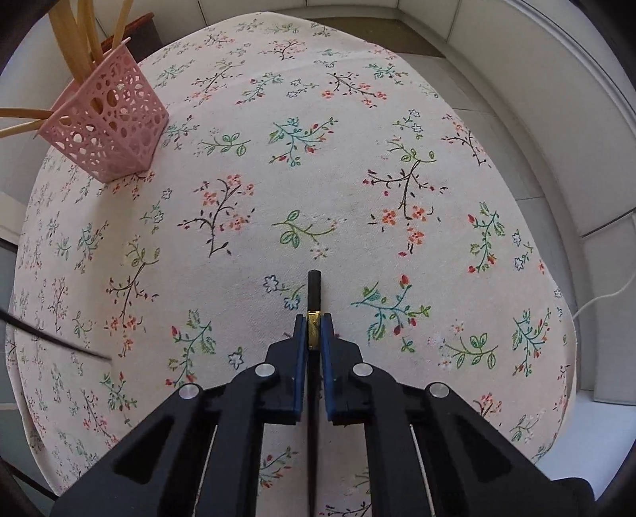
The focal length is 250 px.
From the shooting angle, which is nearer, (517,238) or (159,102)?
(517,238)

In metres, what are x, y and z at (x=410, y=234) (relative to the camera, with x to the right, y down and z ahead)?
(0.057, -0.017, 0.136)

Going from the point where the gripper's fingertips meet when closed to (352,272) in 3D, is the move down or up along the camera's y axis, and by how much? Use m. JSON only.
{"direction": "up", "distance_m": 0.031}

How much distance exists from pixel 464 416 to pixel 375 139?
167 millimetres

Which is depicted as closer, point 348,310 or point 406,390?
point 406,390

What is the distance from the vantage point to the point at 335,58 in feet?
0.604

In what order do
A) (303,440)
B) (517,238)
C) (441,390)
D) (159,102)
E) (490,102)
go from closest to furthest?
(441,390) < (303,440) < (517,238) < (159,102) < (490,102)

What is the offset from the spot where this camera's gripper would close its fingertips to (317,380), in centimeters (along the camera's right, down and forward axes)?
(0.1, 2.5, -1.1)

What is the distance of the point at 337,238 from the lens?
13.7cm

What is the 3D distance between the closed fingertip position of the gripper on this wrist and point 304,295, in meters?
0.020

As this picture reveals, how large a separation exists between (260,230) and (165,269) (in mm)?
69

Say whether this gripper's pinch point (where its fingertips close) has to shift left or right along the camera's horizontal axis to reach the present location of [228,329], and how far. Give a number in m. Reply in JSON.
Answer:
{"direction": "left", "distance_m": 0.048}

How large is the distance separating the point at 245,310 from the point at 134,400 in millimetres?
114

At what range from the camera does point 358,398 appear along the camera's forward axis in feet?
0.226

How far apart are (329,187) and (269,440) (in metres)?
0.156

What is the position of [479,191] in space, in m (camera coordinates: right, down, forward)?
(0.120, -0.051, 0.141)

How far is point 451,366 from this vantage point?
11.6 centimetres

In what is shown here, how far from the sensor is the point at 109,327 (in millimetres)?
129

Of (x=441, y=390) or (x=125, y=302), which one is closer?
(x=441, y=390)

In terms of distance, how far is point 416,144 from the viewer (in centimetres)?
15.2

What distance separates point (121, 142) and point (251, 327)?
16.3 cm

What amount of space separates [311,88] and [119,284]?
21.9 centimetres

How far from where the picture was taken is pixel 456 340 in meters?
0.120

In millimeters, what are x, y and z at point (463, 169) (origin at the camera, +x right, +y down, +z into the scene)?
(110, -68, 146)

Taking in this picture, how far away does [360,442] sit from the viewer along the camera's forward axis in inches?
4.30

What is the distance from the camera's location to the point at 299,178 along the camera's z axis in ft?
0.485

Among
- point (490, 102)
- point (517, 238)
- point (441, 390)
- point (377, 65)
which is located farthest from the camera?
point (490, 102)
